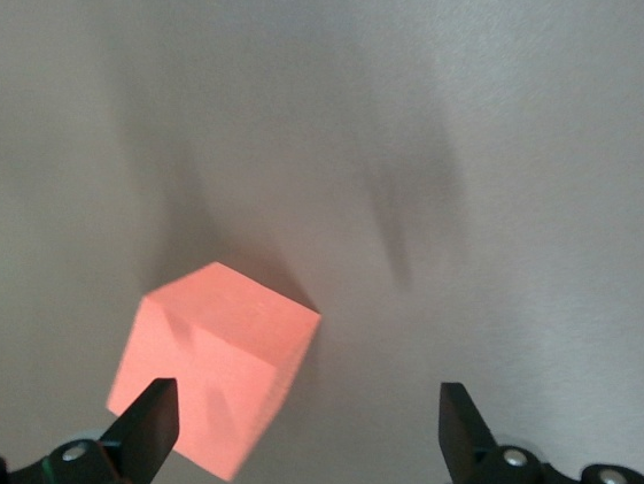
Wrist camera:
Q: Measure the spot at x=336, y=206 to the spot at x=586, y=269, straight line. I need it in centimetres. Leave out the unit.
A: 11
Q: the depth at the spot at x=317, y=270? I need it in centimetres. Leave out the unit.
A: 22
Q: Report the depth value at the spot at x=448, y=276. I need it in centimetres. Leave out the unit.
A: 20
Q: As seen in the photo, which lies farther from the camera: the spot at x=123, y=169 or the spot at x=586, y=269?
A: spot at x=123, y=169
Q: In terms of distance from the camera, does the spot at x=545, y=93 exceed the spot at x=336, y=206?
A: No
